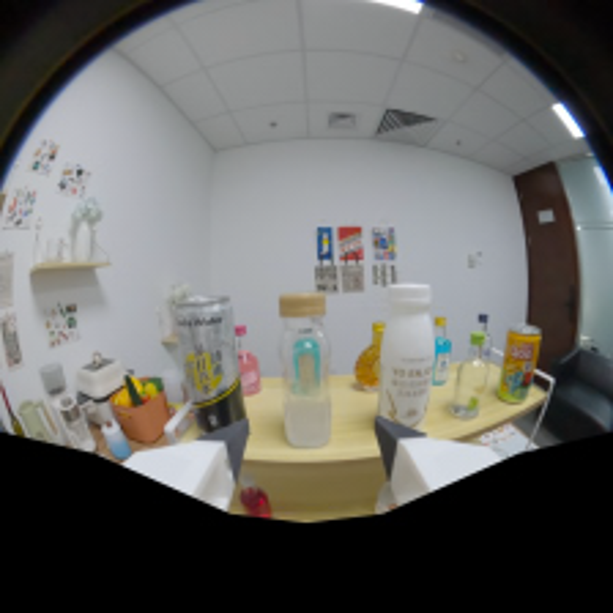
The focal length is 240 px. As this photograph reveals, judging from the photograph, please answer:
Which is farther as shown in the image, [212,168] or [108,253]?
[212,168]

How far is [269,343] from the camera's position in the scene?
2.088 m

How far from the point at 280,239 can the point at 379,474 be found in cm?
189.5

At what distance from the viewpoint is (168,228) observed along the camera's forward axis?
1.308 meters

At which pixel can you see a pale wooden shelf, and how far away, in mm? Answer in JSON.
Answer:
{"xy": [343, 458], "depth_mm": 183}

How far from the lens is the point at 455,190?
6.041 feet

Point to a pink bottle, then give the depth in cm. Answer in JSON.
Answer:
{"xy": [247, 365], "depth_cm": 31.1}

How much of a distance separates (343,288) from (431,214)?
1.110 metres

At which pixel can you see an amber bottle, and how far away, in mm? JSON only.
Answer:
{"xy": [370, 359], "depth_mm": 307}

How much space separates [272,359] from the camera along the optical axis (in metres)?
2.108

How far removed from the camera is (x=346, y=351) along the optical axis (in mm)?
2079

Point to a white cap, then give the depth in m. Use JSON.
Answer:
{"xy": [409, 294], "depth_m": 0.184}

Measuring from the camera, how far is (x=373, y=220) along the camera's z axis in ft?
6.307

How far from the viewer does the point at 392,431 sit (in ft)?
0.331

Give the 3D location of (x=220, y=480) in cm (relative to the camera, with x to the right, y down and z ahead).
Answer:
(-3.7, 7.3, 7.7)

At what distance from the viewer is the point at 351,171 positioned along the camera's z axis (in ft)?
6.135

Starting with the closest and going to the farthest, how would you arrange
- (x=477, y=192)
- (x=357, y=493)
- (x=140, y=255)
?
(x=357, y=493), (x=140, y=255), (x=477, y=192)

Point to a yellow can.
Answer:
(518, 362)

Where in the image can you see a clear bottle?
[472,379]

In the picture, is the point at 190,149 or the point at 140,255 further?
the point at 190,149

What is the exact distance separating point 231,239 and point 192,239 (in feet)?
1.291

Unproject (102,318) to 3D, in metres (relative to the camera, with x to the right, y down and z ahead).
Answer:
(-0.898, 0.047, 0.757)

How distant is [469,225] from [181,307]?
2572mm
